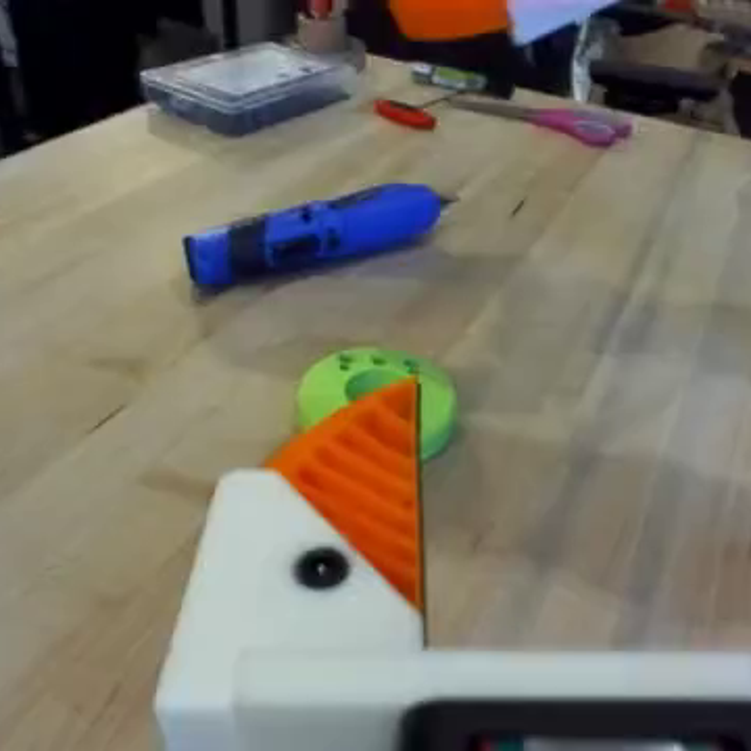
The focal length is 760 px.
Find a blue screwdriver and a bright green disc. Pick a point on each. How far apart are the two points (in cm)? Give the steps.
Blue screwdriver: at (320, 232), depth ≈ 54.1 cm
Bright green disc: at (361, 368), depth ≈ 43.9 cm
Offset in the image plane ≈ 10.5 cm
Depth offset = 54.1 − 43.9 = 10.2 cm
Straight-line distance = √(offset in the image plane² + depth offset²) = √(10.5² + 10.2²) = 14.6 cm
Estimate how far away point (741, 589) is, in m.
0.363
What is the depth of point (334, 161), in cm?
72.8
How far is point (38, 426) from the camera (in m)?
0.406
